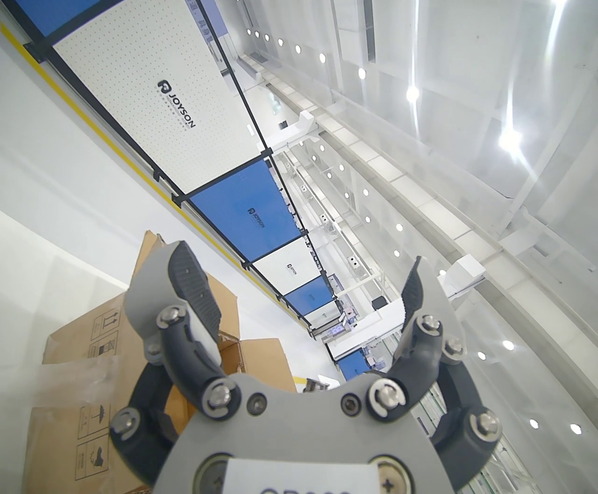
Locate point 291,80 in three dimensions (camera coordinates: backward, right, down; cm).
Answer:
(-858.9, -53.6, -656.7)

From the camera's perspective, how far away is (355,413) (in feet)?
0.20

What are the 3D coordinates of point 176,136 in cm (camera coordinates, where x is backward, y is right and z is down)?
(-193.9, -115.2, -98.7)

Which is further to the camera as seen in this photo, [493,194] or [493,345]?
[493,345]

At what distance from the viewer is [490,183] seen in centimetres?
464.0

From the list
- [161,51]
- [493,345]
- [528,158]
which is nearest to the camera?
[161,51]

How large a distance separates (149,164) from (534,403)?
29.319ft

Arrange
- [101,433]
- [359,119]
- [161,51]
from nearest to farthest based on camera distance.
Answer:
[101,433]
[161,51]
[359,119]

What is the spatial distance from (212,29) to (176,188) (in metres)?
1.40

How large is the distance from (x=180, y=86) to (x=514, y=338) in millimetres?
7435

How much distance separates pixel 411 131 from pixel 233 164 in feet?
17.26

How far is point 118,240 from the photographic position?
1.37 metres

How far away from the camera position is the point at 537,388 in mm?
4639

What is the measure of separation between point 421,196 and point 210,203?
553.7cm

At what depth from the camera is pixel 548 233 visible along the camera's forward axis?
155.37 inches

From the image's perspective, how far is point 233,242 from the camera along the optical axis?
308.0 centimetres

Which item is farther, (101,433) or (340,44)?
(340,44)

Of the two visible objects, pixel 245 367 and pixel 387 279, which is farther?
pixel 387 279

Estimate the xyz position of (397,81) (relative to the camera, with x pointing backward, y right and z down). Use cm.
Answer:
(-520.4, 221.7, -399.7)

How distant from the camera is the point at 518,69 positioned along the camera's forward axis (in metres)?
3.21

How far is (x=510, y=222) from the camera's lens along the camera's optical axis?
4.62 metres

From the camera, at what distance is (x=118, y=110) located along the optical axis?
5.508ft

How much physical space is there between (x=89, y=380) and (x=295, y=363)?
373.8 cm
